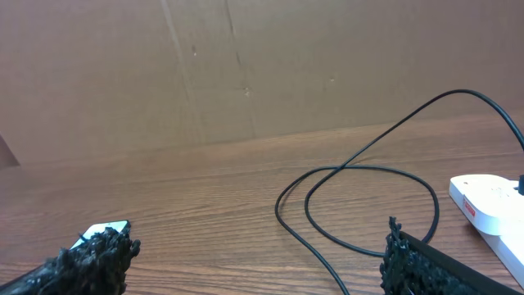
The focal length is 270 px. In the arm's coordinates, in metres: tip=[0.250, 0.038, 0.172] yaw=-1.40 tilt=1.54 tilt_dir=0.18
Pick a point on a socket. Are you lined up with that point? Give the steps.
Socket: pixel (487, 201)
Going straight down, the gripper lands: below the image
Gap right in the image ≈ 0.204 m
Gap up in the image ≈ 0.145 m
Image right, in the arm's axes = (cos(yaw), sin(yaw)) = (cos(-1.40), sin(-1.40)) = (0.170, -0.985)
Image up, in the arm's axes = (-sin(yaw), cos(yaw)) = (0.985, 0.170)
Move = gap right × image right + gap up × image up = 0.204 × (0.170, -0.985) + 0.145 × (0.985, 0.170) = (0.178, -0.176) m
Target = tip + move = (0.250, 0.038) + (0.178, -0.176) = (0.428, -0.138) m
Distance to move = √(0.178² + (-0.176)²) = 0.250 m
Lined up (within 0.02 m)? 0.250 ≥ 0.02, so no
